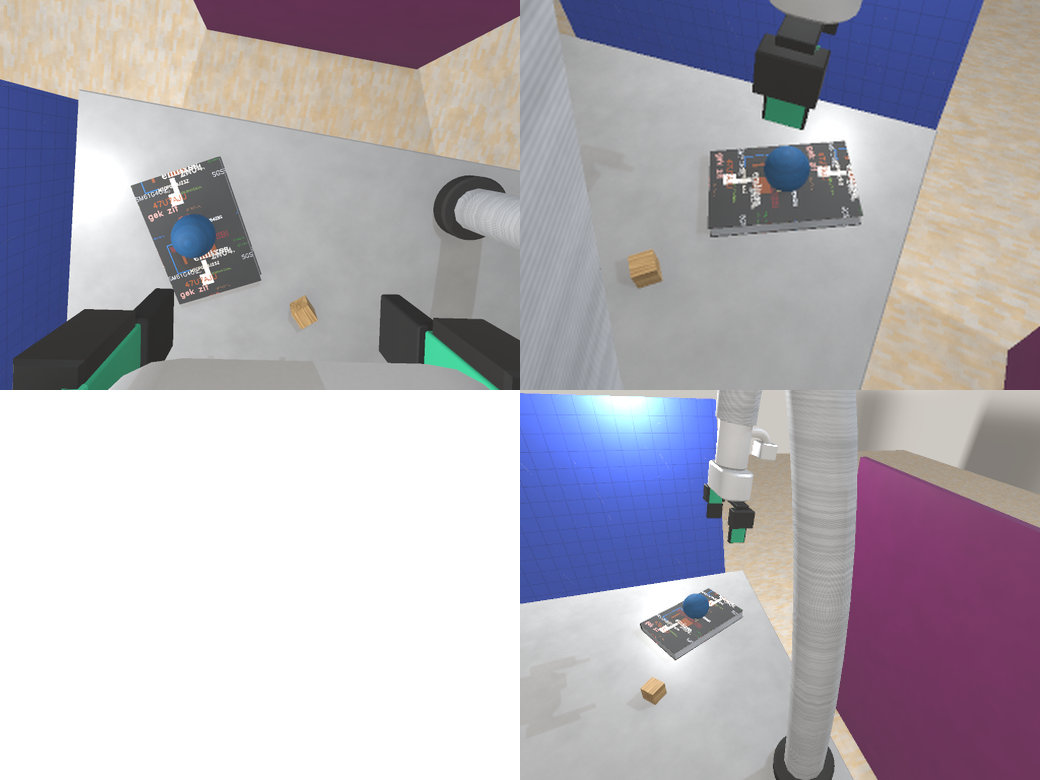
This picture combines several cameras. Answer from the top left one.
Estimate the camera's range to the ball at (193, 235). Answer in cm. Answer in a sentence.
It's roughly 30.8cm from the lens.
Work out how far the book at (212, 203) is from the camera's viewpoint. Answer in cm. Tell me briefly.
Somewhere near 35.7cm.
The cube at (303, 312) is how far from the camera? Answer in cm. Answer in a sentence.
That's 37.5cm.
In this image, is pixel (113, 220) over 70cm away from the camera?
nope
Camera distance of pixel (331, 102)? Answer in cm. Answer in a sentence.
It's roughly 96.0cm from the lens.
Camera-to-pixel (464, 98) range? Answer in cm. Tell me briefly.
Maybe 95.1cm.
